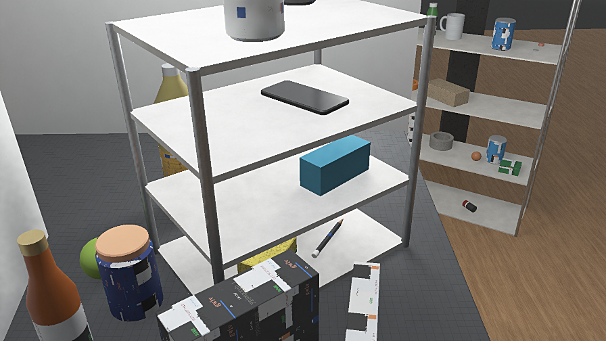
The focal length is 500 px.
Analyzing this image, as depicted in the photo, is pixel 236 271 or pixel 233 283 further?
pixel 236 271

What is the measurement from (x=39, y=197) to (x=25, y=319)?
0.381 m

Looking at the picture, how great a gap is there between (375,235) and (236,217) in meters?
0.305

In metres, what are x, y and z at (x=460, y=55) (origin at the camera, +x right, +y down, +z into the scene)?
(0.820, -0.601, 2.587)

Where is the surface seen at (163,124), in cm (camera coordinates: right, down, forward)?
(-20.7, -6.9, 73.7)

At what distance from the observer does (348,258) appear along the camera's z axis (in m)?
0.888

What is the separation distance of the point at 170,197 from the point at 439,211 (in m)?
1.730

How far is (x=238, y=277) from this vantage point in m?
0.657

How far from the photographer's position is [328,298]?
817 mm

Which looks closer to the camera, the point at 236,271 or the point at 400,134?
the point at 236,271

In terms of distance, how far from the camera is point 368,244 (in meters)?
0.920

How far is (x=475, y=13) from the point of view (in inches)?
97.65

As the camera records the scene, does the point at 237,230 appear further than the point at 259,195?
No

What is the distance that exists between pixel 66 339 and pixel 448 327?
542 mm

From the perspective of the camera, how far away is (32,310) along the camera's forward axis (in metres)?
0.612

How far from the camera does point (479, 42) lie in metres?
2.017

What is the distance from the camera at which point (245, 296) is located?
628 millimetres
